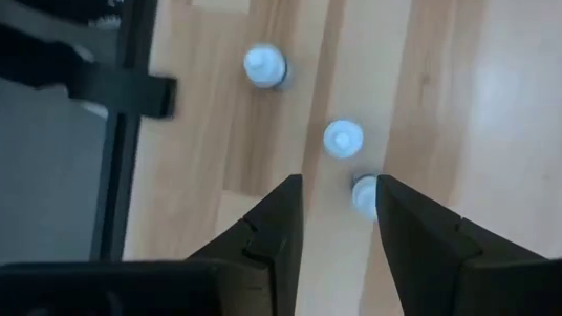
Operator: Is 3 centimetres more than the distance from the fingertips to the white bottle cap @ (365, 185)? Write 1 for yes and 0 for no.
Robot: 0
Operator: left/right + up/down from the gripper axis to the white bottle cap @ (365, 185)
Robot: 1.6 centimetres right and 2.2 centimetres down
